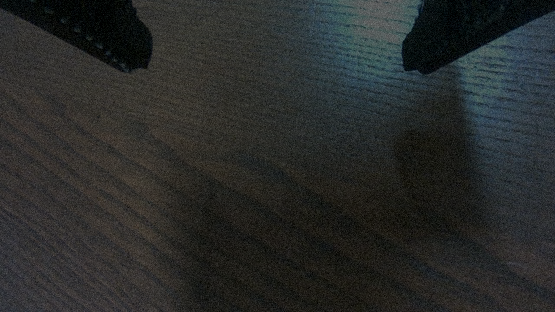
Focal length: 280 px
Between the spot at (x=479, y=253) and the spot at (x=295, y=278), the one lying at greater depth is the spot at (x=295, y=278).
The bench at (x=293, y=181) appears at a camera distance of 13.3 cm.
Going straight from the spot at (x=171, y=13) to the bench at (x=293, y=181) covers 13.7 cm.
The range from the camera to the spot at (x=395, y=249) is 11.4 cm.
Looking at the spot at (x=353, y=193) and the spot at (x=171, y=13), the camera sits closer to the spot at (x=353, y=193).
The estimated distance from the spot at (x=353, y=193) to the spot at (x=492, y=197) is 5.1 cm.
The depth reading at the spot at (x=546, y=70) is 10.8 cm.
